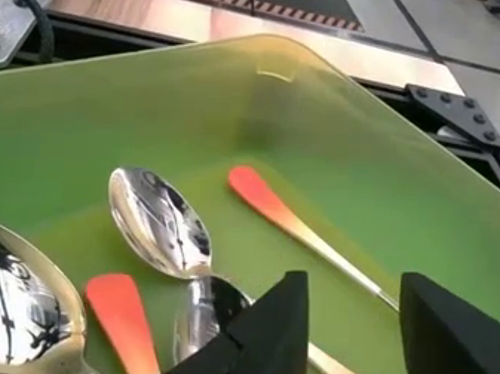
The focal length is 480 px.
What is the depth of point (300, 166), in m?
0.256
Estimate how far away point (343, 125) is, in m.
0.243
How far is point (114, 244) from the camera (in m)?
0.192
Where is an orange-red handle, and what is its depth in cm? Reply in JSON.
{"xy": [114, 300], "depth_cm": 17.1}
